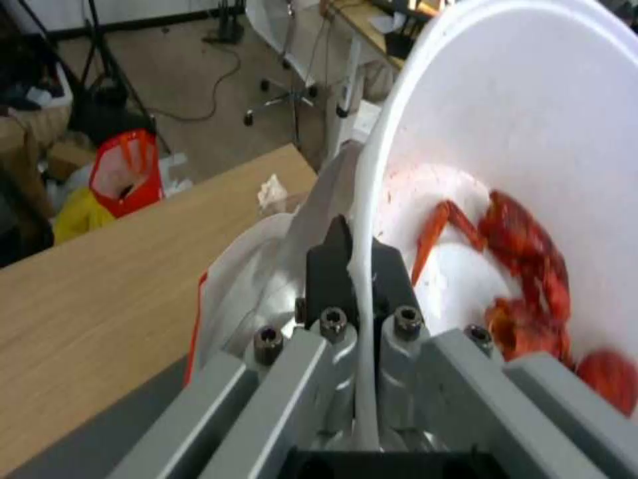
Operator: Camera-to-table located at x=133, y=266 range?
Robot: 570 mm.
Operator: How much further away from here is the small crumpled white tissue located at x=269, y=189 than the crayfish located at x=526, y=266?
Robot: 505 mm.
Operator: Give me the range from the camera to the surface at x=91, y=338.
Robot: 494 mm.
Operator: what depth is the surface at x=440, y=273 at
Robot: 205 mm.
Operator: Checking: how far is the surface at x=264, y=357 from my camera right now?
Robot: 94 mm.
Operator: Which is closest to the camera between the surface at x=537, y=66 and the surface at x=314, y=103?
Robot: The surface at x=537, y=66.
